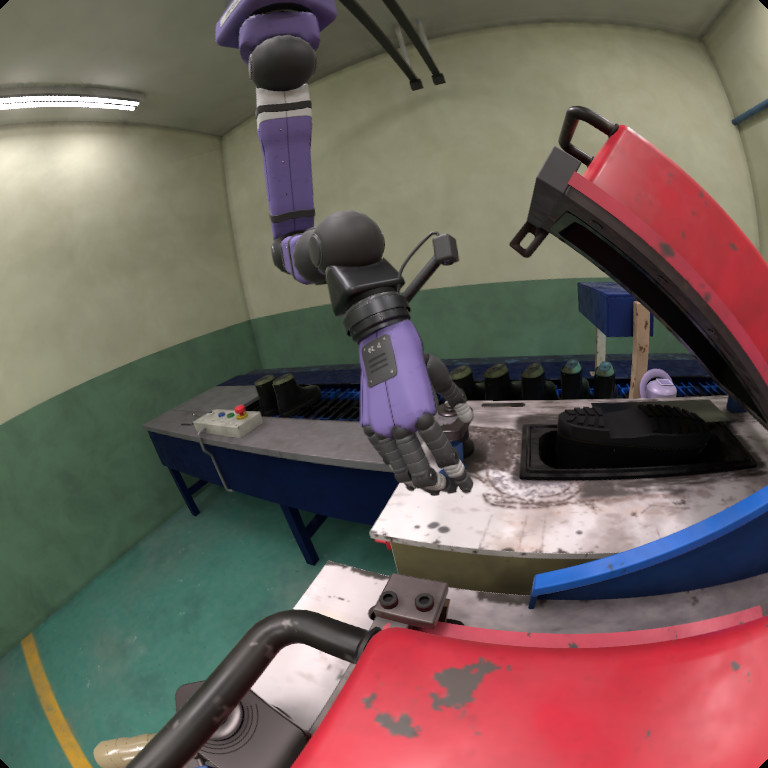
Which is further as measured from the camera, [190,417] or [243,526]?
[243,526]

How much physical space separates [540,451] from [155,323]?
232.4cm

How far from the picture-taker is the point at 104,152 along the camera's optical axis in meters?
1.181

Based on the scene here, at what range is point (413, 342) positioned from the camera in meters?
0.273

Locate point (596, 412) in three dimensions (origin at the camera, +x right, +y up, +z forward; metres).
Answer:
(0.348, -0.047, 0.450)

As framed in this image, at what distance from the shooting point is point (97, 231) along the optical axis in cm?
131.1

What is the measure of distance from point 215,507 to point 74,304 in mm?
1634

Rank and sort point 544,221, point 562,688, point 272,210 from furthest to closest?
point 272,210
point 544,221
point 562,688

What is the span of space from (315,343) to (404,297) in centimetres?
225.5

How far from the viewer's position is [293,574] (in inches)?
52.87

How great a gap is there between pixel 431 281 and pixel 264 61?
1.732 m

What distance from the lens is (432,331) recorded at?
2.068 metres

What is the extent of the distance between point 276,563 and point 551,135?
2810 mm

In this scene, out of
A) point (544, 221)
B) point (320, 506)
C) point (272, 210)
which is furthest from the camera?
point (320, 506)

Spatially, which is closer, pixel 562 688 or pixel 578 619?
pixel 562 688

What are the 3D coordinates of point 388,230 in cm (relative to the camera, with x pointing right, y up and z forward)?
(2.9, 99.0, 192.6)

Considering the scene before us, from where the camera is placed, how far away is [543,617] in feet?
0.725

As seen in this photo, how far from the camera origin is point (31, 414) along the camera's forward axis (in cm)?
100.3

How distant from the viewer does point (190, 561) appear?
142.8 cm

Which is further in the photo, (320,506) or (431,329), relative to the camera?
(431,329)

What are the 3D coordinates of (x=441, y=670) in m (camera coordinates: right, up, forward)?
(0.021, -0.106, 0.085)

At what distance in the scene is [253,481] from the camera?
1268 millimetres

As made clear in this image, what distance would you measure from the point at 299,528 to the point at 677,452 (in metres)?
1.385
